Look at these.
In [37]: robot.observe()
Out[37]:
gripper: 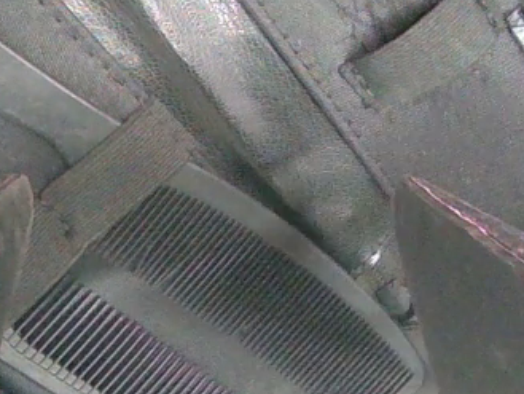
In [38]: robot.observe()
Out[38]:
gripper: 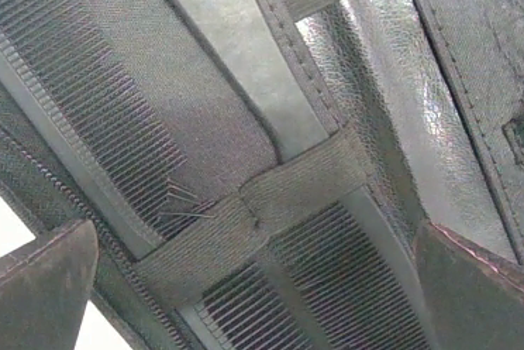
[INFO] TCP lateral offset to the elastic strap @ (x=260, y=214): 0.1 centimetres to the right
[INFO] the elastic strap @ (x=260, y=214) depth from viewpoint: 16.0 centimetres
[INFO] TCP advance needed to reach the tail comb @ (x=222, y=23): 3.8 centimetres
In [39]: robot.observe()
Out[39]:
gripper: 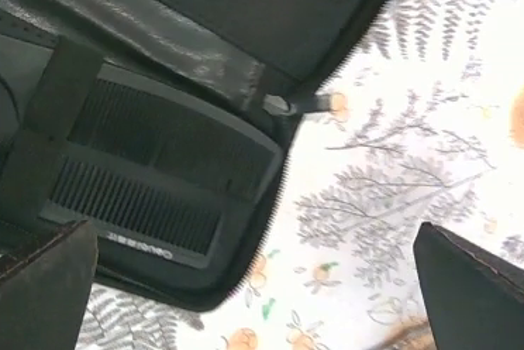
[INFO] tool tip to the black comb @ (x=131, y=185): 10.6 centimetres
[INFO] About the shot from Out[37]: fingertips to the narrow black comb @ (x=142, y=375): 6.2 centimetres
